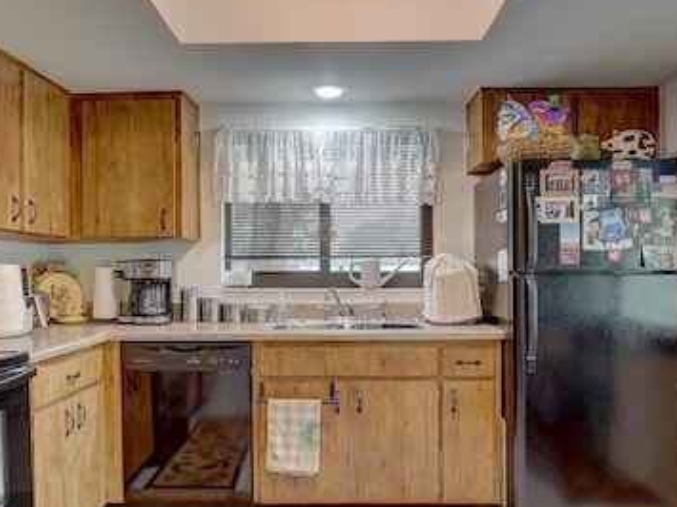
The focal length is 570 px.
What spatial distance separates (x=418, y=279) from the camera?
11.0 feet

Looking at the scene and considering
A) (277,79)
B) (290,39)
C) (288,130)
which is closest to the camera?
(290,39)

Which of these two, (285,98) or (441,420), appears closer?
(441,420)

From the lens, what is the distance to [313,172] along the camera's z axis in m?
3.26

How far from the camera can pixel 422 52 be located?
2.45 metres

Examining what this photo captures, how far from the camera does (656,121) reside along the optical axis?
2.96 meters

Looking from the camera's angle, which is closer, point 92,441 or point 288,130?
point 92,441

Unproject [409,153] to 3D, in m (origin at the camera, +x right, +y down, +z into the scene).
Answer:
(0.39, -0.57, 3.26)

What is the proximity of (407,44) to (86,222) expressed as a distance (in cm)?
186

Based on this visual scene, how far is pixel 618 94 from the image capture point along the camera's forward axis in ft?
9.73

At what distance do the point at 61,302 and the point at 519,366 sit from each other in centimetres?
237

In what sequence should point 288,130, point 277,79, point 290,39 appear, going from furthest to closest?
point 288,130 → point 277,79 → point 290,39

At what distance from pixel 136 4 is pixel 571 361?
2228 millimetres

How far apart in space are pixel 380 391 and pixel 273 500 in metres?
0.71

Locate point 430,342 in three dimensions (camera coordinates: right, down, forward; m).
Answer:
(0.42, 0.41, 2.65)

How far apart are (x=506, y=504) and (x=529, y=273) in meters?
1.05

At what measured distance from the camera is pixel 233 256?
337 centimetres

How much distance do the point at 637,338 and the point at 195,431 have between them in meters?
2.03

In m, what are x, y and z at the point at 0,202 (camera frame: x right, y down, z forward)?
(-1.42, -0.21, 2.37)

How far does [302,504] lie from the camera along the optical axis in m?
2.65

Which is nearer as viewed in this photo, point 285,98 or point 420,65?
point 420,65

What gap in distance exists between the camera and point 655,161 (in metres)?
2.54

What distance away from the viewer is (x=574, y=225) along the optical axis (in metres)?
2.50
